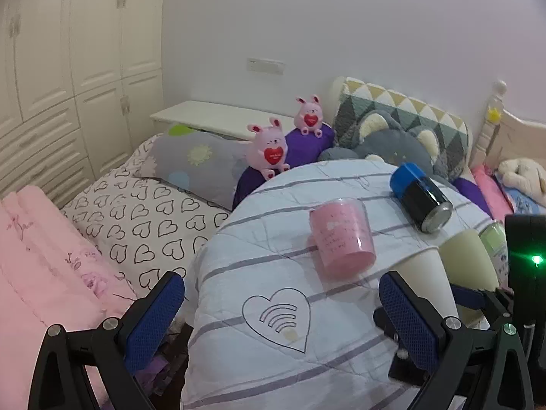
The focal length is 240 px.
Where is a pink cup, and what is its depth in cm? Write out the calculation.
Location: (339, 223)
Endpoints: (334, 200), (352, 275)
Span in the image = √((352 − 334)² + (275 − 200)²) = 77 px
Actual span ≈ 8.1 cm
Distance = focal length × actual span ÷ span in the image = 240 × 8.1 ÷ 77 = 25.2 cm
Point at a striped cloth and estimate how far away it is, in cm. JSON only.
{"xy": [290, 358], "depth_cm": 16.9}
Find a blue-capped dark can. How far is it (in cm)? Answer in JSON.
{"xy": [424, 201], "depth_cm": 30.0}
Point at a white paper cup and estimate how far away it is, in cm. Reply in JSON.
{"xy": [422, 270], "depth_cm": 18.2}
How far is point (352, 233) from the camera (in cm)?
22.4
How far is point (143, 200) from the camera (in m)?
0.917
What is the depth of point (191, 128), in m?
1.176
